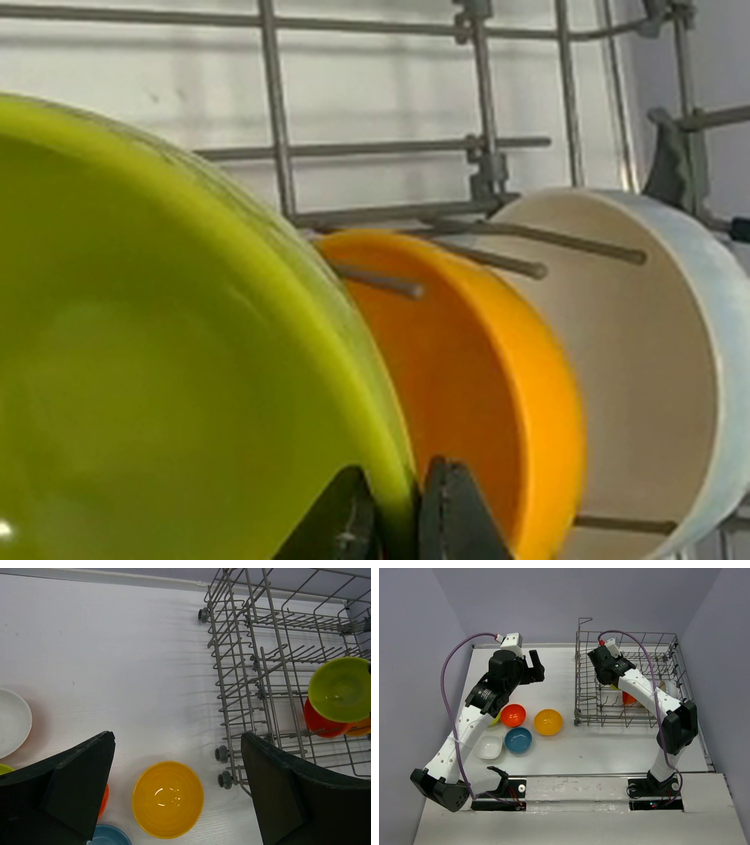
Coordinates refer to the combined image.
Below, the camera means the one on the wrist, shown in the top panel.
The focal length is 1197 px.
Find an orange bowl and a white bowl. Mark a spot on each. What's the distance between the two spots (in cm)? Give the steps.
Orange bowl: at (459, 386), depth ≈ 28.6 cm
White bowl: at (670, 372), depth ≈ 32.5 cm
Offset across the image ≈ 5.8 cm
Depth offset = 32.5 − 28.6 = 3.9 cm
Distance = √(offset across the image² + depth offset²) = √(5.8² + 3.9²) = 7.0 cm
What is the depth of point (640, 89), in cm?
48.4
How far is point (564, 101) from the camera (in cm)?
44.2
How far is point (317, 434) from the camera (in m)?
0.168
